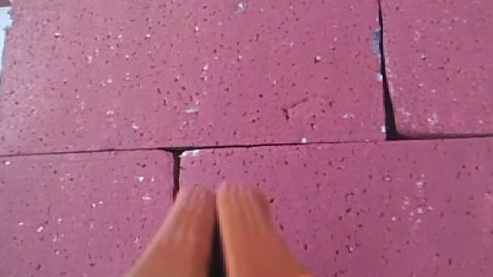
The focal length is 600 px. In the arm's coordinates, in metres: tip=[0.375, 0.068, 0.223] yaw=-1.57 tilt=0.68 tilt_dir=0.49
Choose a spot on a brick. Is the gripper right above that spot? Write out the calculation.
Brick: pixel (464, 249)
Where the gripper would land: (349, 222)
Gap right in the image ≈ 0.051 m
Gap up in the image ≈ -0.011 m
Image right, in the arm's axes = (cos(yaw), sin(yaw)) = (cos(-1.57), sin(-1.57)) = (0.001, -1.000)
Image up, in the arm's axes = (-sin(yaw), cos(yaw)) = (1.000, 0.001)
Move = gap right × image right + gap up × image up = 0.051 × (0.001, -1.000) + (-0.011) × (1.000, 0.001) = (-0.011, -0.051) m
Target = tip + move = (0.375, 0.068) + (-0.011, -0.051) = (0.364, 0.017) m
Distance to move = √((-0.011)² + (-0.051)²) = 0.052 m
Lined up (within 0.02 m)? 0.052 ≥ 0.02, so no
